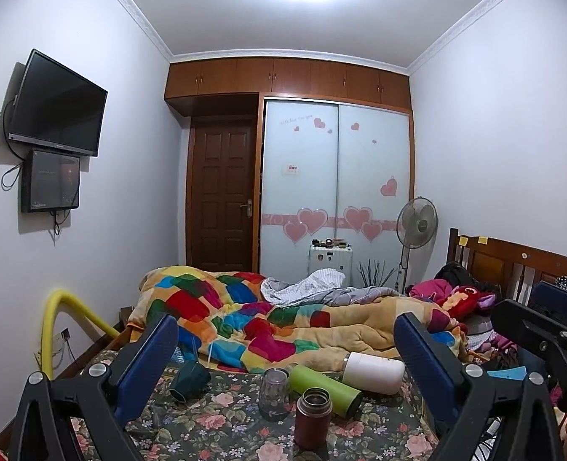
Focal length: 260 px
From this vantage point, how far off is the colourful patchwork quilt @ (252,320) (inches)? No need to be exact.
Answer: Roughly 38 in from the viewpoint.
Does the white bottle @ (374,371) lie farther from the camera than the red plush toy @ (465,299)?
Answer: No.
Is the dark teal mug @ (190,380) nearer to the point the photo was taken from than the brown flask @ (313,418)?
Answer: No.
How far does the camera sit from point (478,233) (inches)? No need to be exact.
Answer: 54 in.
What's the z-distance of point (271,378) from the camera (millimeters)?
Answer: 448 mm from the camera.
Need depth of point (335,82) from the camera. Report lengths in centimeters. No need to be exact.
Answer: It's roughly 226 cm from the lens.
